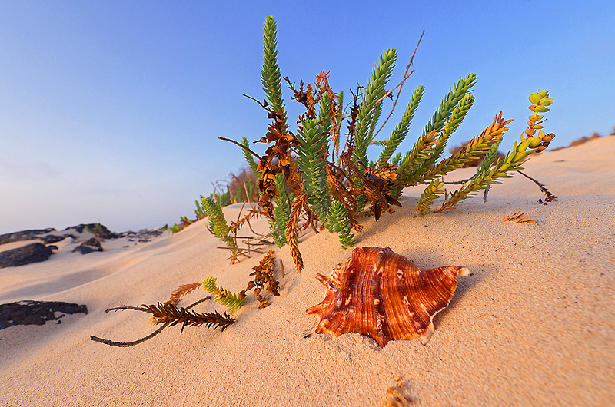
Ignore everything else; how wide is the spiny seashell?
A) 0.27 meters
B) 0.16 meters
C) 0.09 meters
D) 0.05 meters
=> D)
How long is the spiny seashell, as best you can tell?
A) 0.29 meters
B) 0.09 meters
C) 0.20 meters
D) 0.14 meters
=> B)
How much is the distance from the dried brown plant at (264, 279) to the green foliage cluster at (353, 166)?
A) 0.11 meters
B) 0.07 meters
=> A)
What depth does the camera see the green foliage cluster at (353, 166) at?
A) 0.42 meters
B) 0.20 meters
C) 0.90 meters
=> B)
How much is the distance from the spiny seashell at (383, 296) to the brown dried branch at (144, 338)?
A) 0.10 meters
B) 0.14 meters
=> B)
